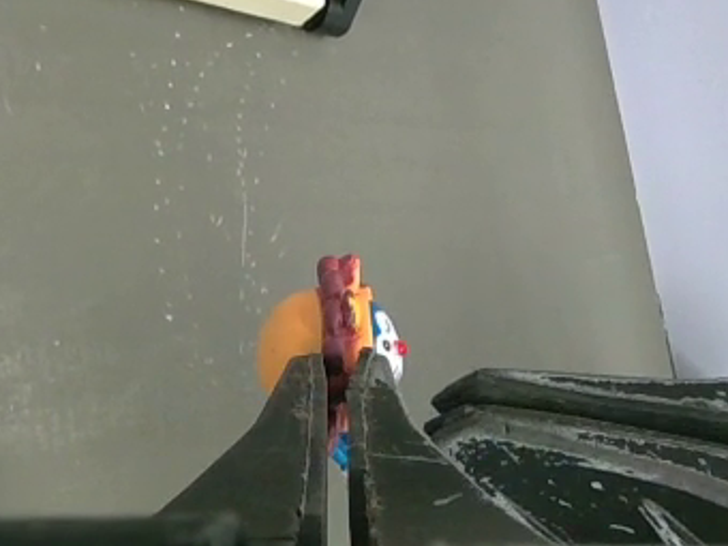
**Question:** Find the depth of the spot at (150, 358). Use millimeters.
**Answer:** 375

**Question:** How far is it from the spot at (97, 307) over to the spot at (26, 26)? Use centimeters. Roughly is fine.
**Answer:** 13

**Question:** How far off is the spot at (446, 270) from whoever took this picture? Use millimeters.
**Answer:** 524

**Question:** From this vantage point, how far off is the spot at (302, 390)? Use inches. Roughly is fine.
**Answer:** 5

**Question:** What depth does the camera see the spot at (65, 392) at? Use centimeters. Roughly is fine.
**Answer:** 34

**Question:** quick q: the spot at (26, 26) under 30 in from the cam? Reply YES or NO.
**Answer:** YES

